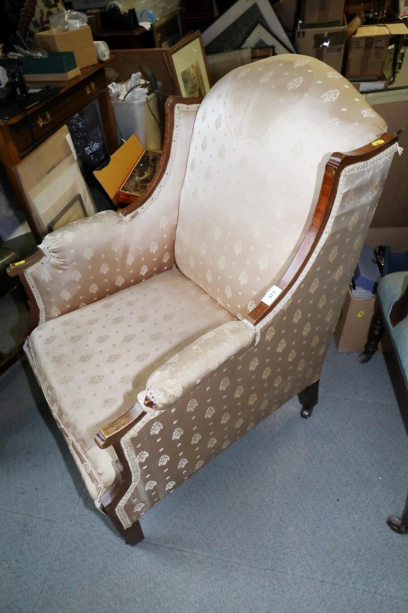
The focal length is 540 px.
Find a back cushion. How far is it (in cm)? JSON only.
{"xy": [262, 171], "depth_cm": 144.4}
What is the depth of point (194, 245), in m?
1.672
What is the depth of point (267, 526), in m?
1.643
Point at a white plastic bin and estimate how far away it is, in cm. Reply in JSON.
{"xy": [139, 121], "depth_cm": 235.0}
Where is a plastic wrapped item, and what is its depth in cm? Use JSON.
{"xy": [88, 138], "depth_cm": 239.2}
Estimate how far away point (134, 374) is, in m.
1.484
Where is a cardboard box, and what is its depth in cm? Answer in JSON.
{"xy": [122, 171], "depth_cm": 217.9}
